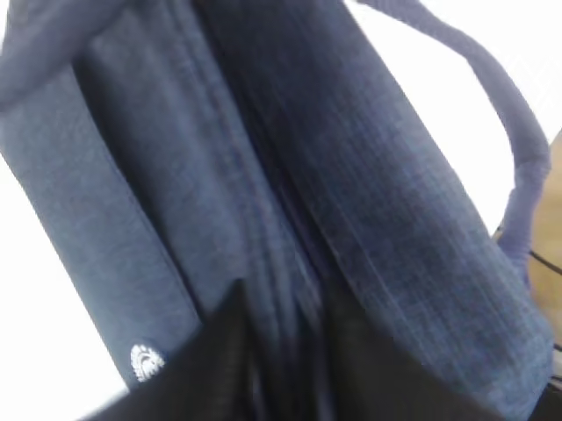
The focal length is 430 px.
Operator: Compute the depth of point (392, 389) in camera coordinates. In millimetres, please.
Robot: 69 millimetres
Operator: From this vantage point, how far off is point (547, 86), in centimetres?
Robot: 39 centimetres
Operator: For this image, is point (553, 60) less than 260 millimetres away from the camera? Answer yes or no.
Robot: no
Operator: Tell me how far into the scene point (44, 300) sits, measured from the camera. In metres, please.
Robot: 0.28 metres
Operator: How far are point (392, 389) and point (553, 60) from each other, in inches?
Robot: 17 inches
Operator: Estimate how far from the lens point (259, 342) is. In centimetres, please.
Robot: 10 centimetres
